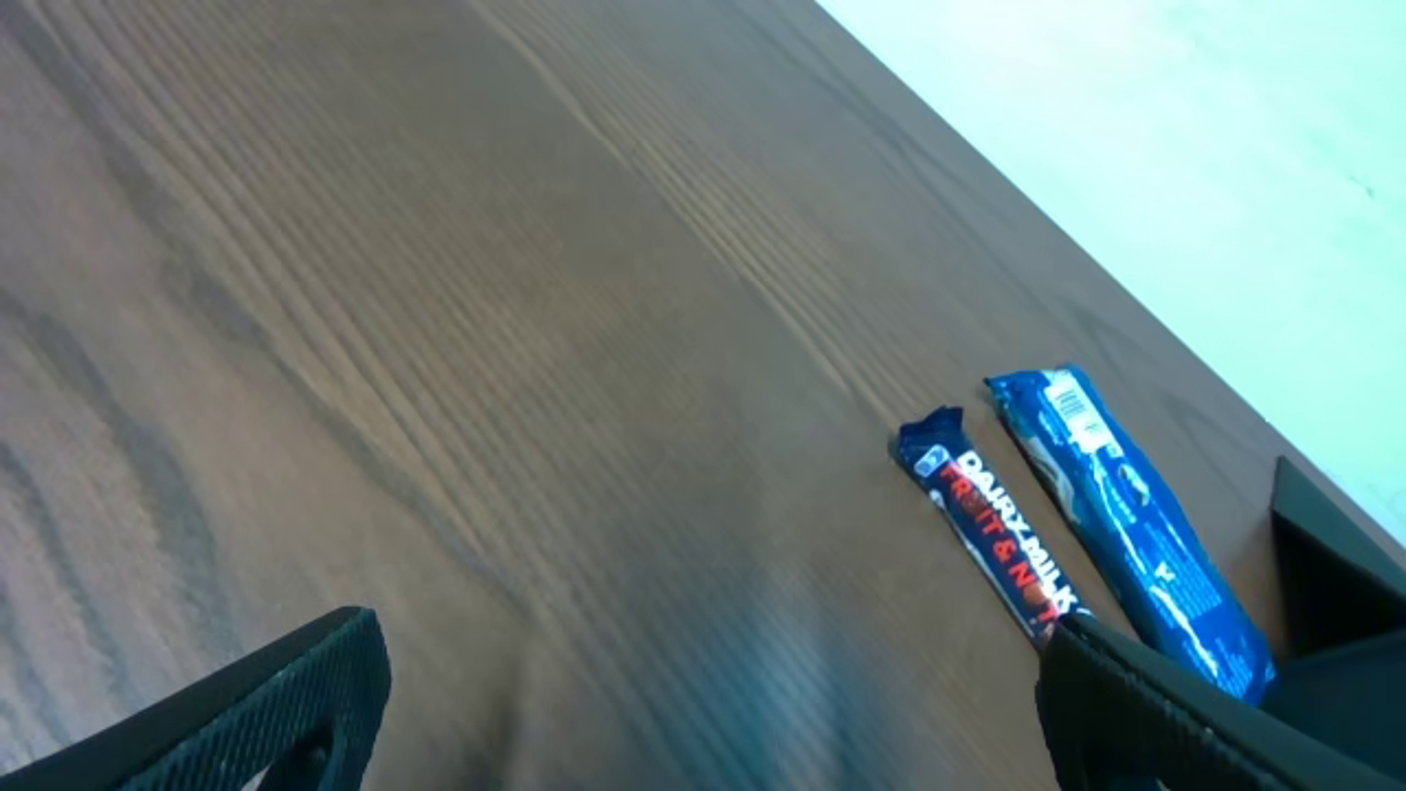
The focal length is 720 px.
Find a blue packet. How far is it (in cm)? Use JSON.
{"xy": [1101, 480], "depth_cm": 33.2}
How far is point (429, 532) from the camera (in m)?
0.215
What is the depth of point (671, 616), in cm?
23.4
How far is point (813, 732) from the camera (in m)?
0.232
